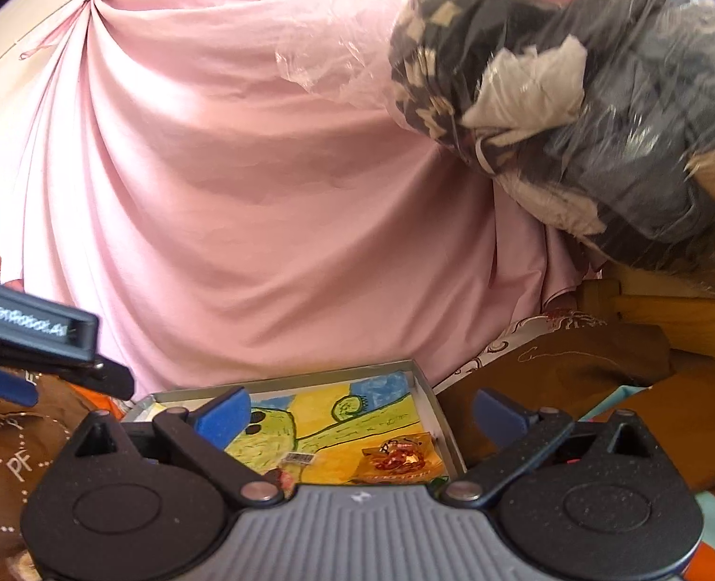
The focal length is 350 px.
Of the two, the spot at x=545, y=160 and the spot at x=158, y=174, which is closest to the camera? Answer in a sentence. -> The spot at x=545, y=160 is closest.
